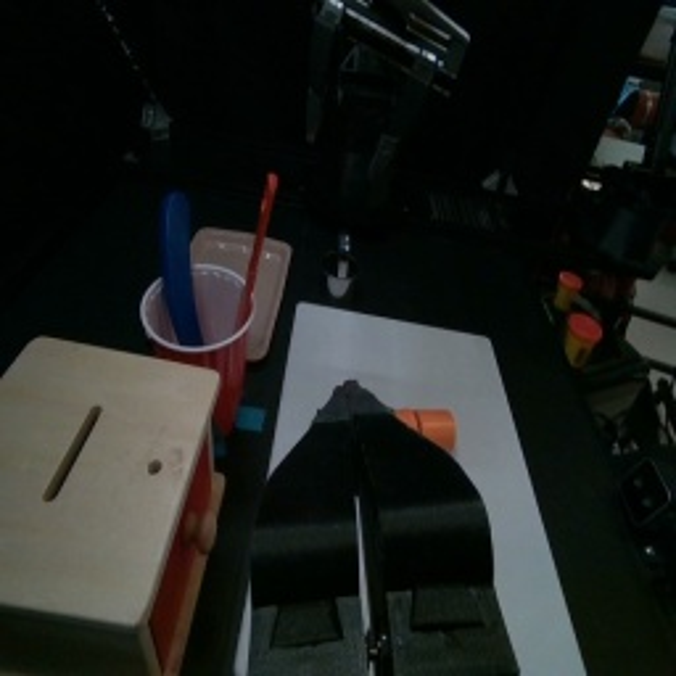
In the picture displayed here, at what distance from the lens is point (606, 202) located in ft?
2.300

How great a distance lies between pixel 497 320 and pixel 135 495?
515mm

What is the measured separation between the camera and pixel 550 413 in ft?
1.655

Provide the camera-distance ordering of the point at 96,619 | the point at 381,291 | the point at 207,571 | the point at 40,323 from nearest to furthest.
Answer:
the point at 96,619
the point at 207,571
the point at 40,323
the point at 381,291

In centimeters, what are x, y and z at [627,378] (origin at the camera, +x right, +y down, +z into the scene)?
(59.3, 5.6, 83.9)

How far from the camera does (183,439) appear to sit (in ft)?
0.887

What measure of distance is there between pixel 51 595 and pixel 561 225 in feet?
2.972

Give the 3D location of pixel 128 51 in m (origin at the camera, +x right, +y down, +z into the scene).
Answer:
(-0.350, -0.365, 0.685)

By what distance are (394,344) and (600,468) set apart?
0.842ft

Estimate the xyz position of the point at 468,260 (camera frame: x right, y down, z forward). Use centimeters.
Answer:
(22.2, -10.4, 69.7)

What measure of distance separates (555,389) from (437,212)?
0.349 metres

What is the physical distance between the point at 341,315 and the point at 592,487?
12.82 inches

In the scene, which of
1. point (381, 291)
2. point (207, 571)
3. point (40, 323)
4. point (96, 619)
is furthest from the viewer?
point (381, 291)

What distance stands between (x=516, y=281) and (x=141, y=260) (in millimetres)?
575

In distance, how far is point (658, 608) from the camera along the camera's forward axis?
14.60 inches

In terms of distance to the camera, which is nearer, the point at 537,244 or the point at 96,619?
the point at 96,619

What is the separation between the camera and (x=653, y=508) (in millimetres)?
400

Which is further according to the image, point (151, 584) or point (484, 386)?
point (484, 386)

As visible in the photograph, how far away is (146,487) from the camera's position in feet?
0.813

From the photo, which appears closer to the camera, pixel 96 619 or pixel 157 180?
pixel 96 619

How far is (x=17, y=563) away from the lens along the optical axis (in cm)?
21.3

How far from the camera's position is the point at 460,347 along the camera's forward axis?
1.811 feet

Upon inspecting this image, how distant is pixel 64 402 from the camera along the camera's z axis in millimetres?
272
